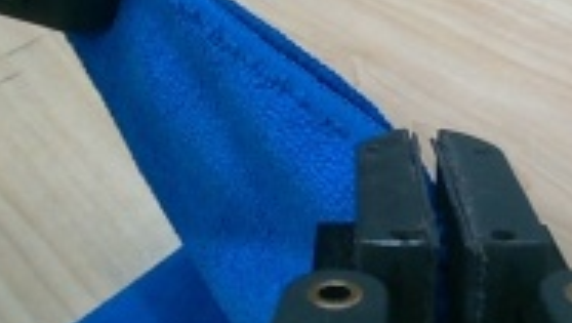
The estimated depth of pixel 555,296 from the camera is 2.5 in.
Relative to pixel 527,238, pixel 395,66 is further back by 10.2 in.
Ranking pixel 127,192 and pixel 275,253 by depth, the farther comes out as pixel 127,192.
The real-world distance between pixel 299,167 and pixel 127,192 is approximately 7.9 in.
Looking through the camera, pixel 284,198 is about 4.6 in away.
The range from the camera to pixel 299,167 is 4.5 in.
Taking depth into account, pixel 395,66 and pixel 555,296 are 10.8 in apart.
